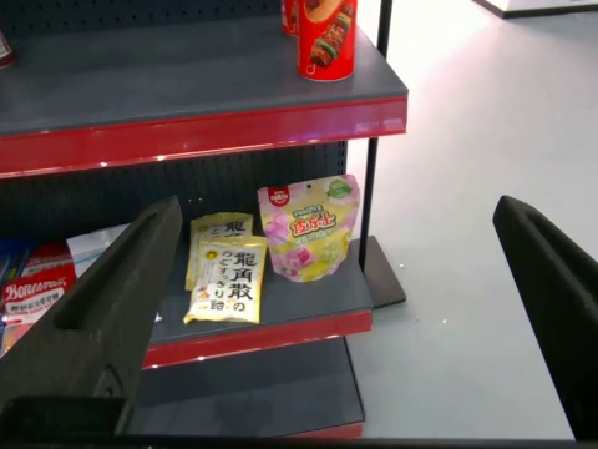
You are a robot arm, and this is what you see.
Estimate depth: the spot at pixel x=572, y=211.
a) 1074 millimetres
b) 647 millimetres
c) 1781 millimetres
c
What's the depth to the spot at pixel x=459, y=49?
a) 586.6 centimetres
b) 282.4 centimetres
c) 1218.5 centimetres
b
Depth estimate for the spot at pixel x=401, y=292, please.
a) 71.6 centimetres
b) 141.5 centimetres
b
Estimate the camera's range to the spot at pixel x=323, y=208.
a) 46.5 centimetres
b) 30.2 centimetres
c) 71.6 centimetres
c
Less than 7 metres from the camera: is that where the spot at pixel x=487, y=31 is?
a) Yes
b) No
a
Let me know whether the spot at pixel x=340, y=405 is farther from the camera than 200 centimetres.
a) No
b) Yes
a
